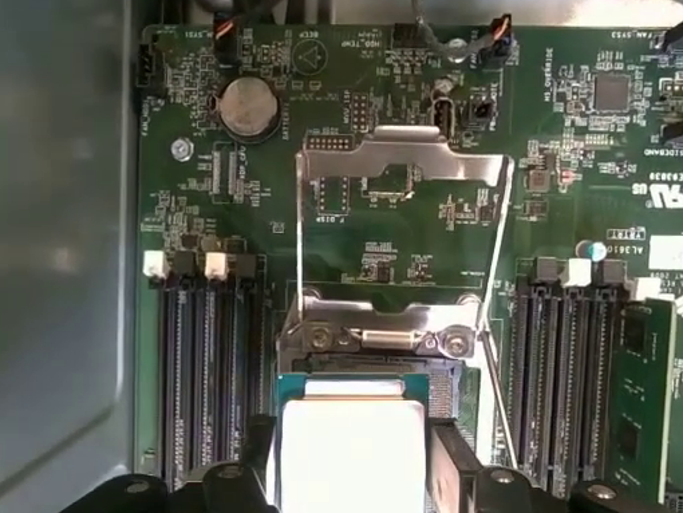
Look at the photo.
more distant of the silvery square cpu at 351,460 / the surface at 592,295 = The surface at 592,295
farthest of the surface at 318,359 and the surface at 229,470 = The surface at 318,359
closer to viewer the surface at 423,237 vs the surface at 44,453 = The surface at 44,453
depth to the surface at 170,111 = 7.3 inches
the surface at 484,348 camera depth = 7.2 inches
